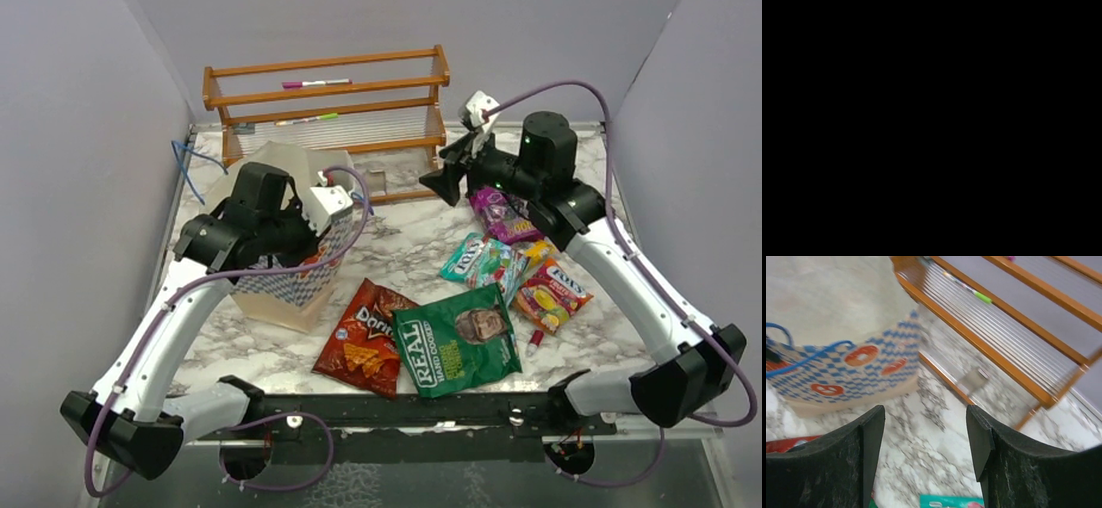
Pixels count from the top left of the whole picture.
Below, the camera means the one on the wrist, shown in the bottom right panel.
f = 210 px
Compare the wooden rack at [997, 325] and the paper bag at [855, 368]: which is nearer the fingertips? The paper bag.
